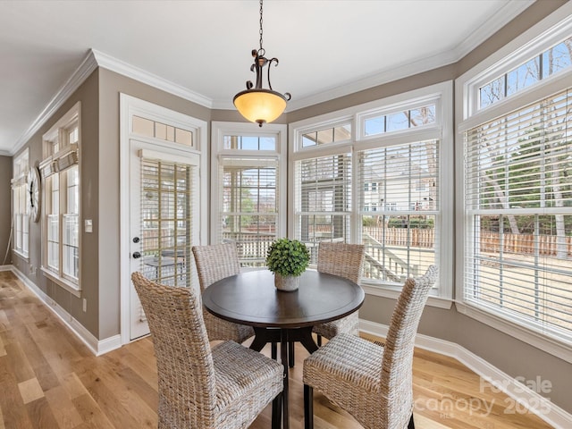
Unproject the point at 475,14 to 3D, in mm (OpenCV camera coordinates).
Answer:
(1439, -1514, 1978)

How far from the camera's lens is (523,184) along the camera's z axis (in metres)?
1.89

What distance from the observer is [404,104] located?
2.73m

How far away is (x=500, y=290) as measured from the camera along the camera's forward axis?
206 cm

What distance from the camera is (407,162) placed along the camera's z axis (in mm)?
2682

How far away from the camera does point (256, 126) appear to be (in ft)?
11.6

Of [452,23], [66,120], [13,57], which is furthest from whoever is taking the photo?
[66,120]

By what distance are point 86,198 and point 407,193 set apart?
3.31m

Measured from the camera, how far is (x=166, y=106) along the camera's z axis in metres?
3.04

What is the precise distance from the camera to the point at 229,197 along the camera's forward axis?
355 centimetres

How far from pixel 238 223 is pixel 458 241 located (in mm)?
2519

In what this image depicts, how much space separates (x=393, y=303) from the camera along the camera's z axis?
2.78 meters

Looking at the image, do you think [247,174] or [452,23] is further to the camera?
[247,174]

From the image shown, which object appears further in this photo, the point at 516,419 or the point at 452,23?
the point at 452,23

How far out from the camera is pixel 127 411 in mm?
1755

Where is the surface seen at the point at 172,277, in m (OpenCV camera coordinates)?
(-1.34, 0.74, 3.06)

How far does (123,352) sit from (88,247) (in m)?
1.11

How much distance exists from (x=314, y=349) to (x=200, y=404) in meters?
0.82

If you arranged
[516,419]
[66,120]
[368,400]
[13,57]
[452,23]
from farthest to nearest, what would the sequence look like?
1. [66,120]
2. [13,57]
3. [452,23]
4. [516,419]
5. [368,400]

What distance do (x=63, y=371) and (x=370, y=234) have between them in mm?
3131

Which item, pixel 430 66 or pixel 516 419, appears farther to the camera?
pixel 430 66

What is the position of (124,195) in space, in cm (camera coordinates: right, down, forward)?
(-163, -19, 264)

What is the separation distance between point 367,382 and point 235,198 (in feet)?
8.92
